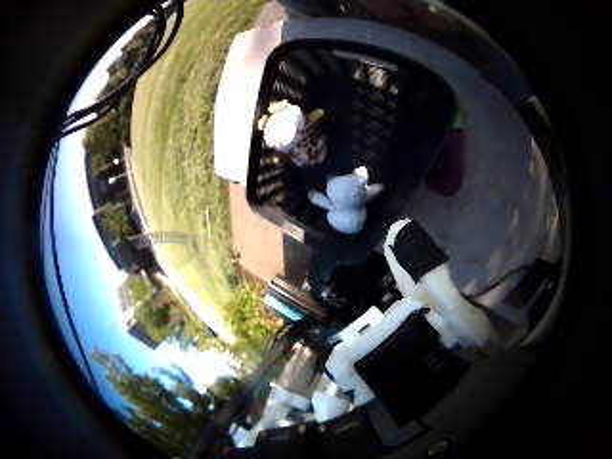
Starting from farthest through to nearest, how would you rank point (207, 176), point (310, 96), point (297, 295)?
1. point (207, 176)
2. point (297, 295)
3. point (310, 96)

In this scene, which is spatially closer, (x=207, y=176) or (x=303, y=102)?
(x=303, y=102)

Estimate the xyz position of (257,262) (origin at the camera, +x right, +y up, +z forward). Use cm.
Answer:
(-60.6, -47.5, 176.4)

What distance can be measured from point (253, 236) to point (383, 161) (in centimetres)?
148.0

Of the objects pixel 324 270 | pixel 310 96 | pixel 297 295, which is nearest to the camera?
pixel 310 96

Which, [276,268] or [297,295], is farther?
[276,268]

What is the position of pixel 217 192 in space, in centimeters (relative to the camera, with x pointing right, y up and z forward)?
(-96.3, 36.7, 142.1)

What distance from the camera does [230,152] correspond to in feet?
1.458

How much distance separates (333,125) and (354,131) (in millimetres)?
49

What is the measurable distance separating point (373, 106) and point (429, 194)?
0.738 feet

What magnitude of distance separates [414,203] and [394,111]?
0.206 m

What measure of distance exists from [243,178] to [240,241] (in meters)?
1.436

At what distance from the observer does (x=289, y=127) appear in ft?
0.647

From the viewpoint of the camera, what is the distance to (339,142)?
0.296 meters

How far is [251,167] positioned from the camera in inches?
11.06

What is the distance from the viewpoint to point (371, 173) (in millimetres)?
296

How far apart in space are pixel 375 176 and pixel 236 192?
137.0 cm

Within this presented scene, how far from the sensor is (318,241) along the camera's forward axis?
1.035 ft

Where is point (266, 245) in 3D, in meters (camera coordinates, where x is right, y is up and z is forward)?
(-0.404, -0.213, 1.500)

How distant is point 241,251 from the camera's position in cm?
181.2

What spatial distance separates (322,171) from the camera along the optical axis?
34.8cm

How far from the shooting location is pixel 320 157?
296mm
